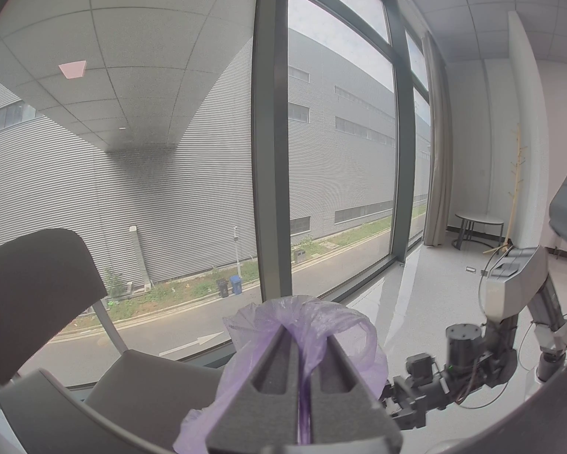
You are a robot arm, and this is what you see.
1. Find the depth of the spot at pixel (210, 319). Measure in cm.
~83.5 centimeters
2. Is the spot at pixel (348, 87) less than 180 centimeters from the camera?
Yes
3. distance from camera to the spot at pixel (356, 77)? Measure in cm.
~106.9 centimeters
4. What distance separates the spot at pixel (255, 253) from the spot at pixel (329, 211)? Measure in cm.
~51.3 centimeters
